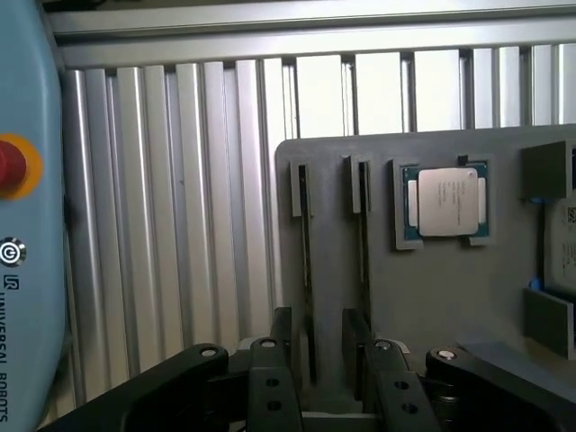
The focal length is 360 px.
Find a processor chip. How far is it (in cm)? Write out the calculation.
Pixel: (448, 209)
Opposite edges: (450, 168), (450, 236)
Size in the image = 236 − 168 = 68 px
True size ≈ 4.2 cm
Depth = focal length × true size ÷ size in the image = 360 × 4.2 ÷ 68 = 22.2 cm
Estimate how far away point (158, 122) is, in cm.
24.3
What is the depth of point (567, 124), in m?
0.24
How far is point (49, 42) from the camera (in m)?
0.21
